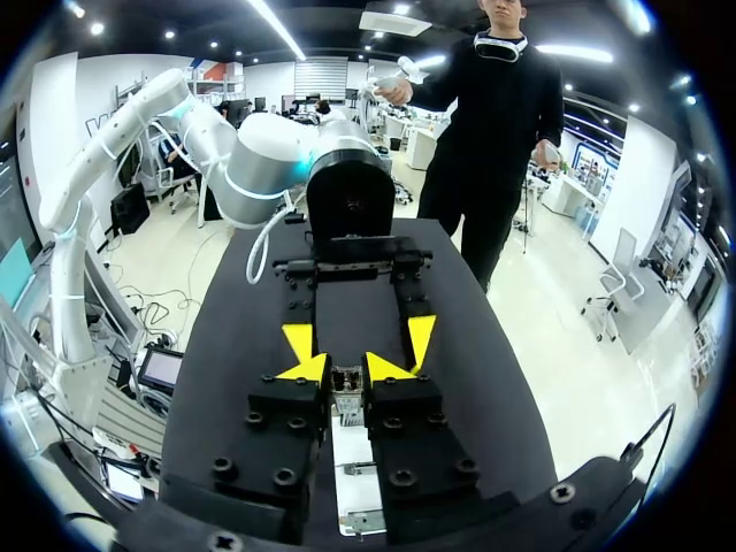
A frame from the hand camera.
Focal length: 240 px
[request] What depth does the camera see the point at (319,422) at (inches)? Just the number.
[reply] 2.7
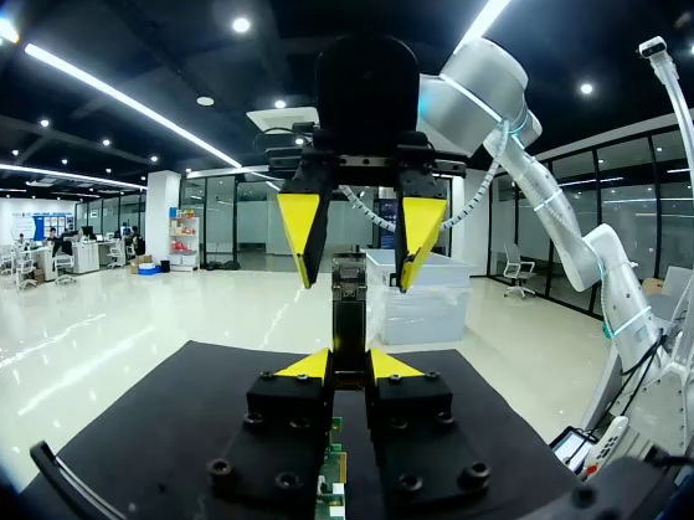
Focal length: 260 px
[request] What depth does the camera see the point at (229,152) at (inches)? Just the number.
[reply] 183.7
